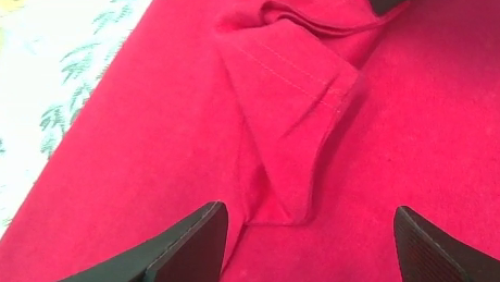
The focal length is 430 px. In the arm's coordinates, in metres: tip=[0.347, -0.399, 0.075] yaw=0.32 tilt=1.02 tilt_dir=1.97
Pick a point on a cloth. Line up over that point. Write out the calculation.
Cloth: pixel (497, 108)
Going straight down, the gripper lands at: (323, 215)
Error right in the picture ≈ 0.082 m
Error up in the picture ≈ 0.050 m
Picture right, in the arm's axes = (cos(yaw), sin(yaw)) = (cos(0.32), sin(0.32)) = (0.949, 0.315)
Picture up, in the arm's axes = (-sin(yaw), cos(yaw)) = (-0.315, 0.949)
Move = error right · picture right + error up · picture up = 0.082 · (0.949, 0.315) + 0.050 · (-0.315, 0.949) = (0.062, 0.073) m
Target = tip + move = (0.347, -0.399) + (0.062, 0.073) = (0.409, -0.326) m
Length of the move = √(0.062² + 0.073²) = 0.096 m
Lined up to begin with (within 0.02 m)? 0.096 ≥ 0.02, so no
